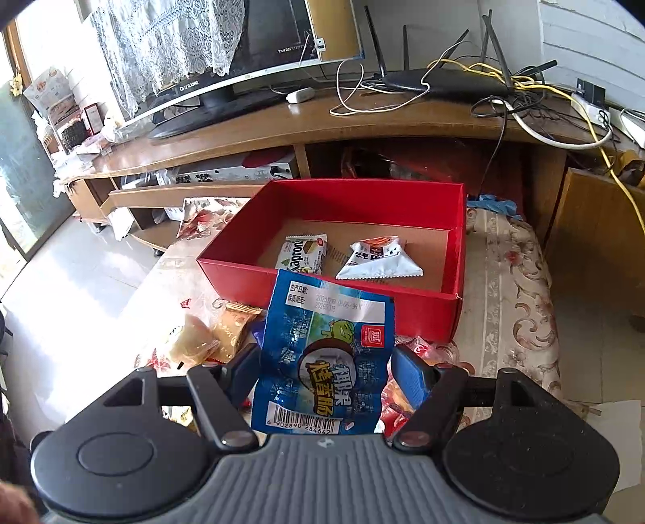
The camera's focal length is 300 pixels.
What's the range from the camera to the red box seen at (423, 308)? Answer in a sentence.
Measured from the camera, the red box seen at (423, 308) is 24.3cm away.
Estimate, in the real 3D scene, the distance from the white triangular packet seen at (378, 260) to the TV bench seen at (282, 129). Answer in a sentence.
The distance from the white triangular packet seen at (378, 260) to the TV bench seen at (282, 129) is 29.4cm.
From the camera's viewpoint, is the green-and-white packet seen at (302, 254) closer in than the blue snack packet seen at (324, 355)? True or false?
false
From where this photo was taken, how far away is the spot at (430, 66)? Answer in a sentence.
Measured from the camera, the spot at (430, 66) is 47.1cm away.
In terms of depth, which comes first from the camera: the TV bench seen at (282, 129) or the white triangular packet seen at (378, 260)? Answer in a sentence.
Depth-wise, of the TV bench seen at (282, 129) and the white triangular packet seen at (378, 260), the nearer is the white triangular packet.
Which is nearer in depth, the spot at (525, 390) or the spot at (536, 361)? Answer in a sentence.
Comparing how far the spot at (525, 390) and the spot at (536, 361) are from the camera, the nearer is the spot at (525, 390).
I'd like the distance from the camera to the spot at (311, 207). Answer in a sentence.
The camera sees the spot at (311, 207) at a depth of 44.1cm.
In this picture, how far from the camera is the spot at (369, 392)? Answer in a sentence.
In camera coordinates, the spot at (369, 392) has a depth of 13.6cm.
